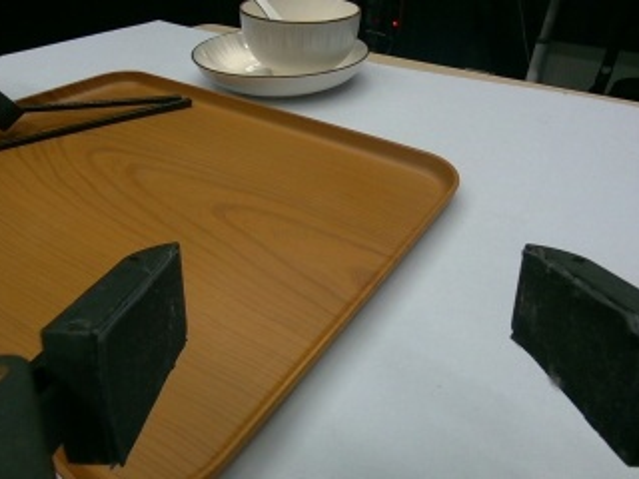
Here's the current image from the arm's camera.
range to the spot at [500, 58] (centimeters): 150.5
the spot at [168, 162] range from camera (centimeters): 31.5
the spot at [306, 70] depth (centimeters): 40.1
